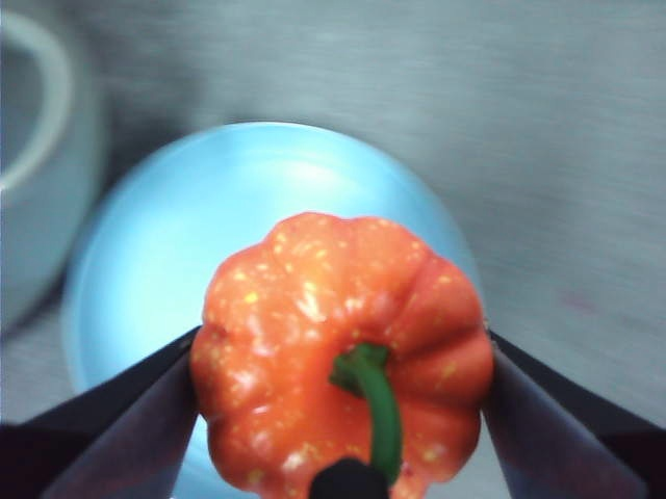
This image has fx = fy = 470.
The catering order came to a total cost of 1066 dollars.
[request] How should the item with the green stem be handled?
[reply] Grip it gently around its sides and avoid pulling on the stem.
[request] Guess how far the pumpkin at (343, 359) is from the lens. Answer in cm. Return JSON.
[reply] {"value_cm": 9.6}
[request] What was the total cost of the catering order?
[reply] 1066 dollars
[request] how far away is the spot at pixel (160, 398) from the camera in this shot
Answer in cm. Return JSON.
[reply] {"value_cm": 9.8}
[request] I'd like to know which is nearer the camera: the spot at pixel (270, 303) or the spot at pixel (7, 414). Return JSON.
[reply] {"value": "spot at pixel (270, 303)"}
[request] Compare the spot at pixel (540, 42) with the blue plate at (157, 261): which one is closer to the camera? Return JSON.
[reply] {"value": "blue plate at (157, 261)"}
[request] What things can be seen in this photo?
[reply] There is an orange pumpkin with a green stem, a round light blue dish, part of a greyish rounded container, and dark gripper parts over a grey surface.
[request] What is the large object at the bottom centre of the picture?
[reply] An orange pumpkin
